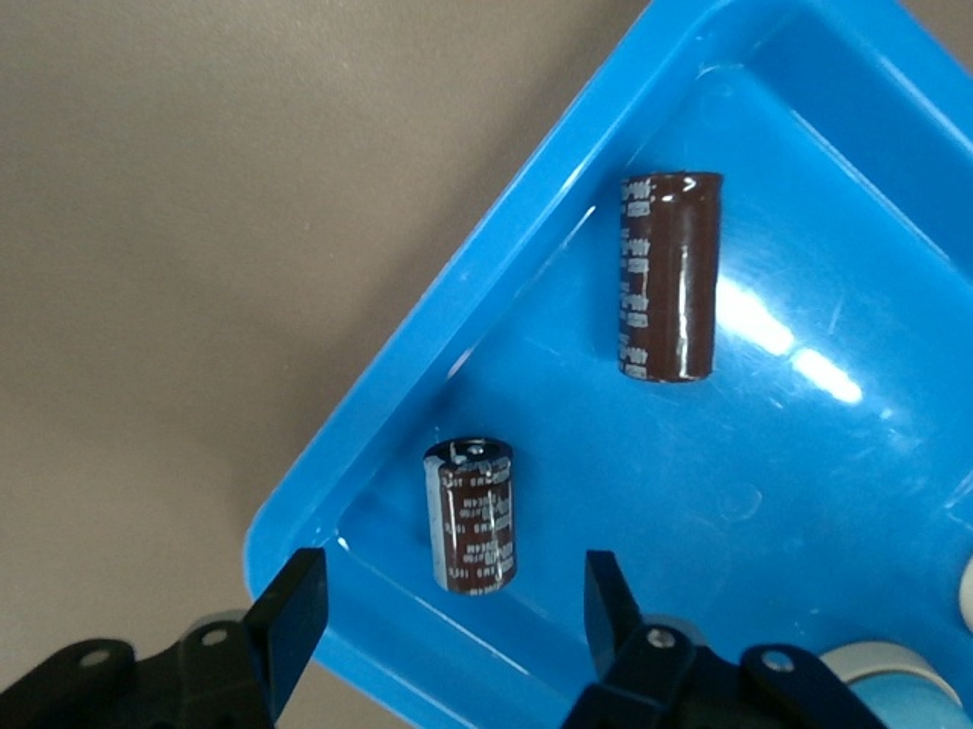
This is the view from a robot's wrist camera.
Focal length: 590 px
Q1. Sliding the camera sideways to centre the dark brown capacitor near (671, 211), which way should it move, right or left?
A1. right

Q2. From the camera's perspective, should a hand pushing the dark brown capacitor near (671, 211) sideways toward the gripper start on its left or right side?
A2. right

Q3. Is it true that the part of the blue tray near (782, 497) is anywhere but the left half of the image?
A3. yes

